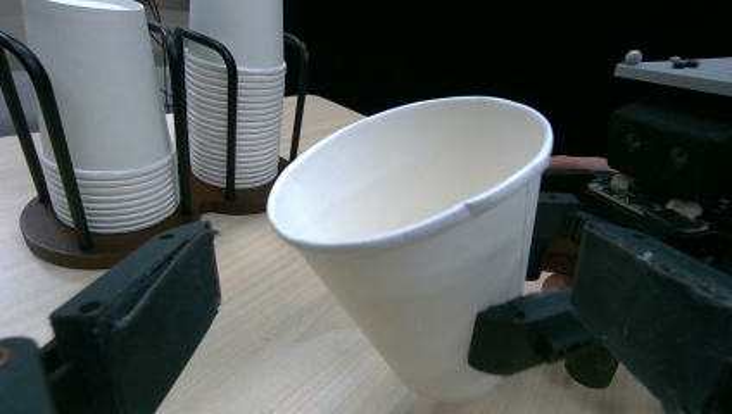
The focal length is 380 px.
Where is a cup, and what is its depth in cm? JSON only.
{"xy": [423, 250], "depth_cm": 8.9}
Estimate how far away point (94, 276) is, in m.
0.22
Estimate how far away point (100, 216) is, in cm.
23.1
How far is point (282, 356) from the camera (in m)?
0.21
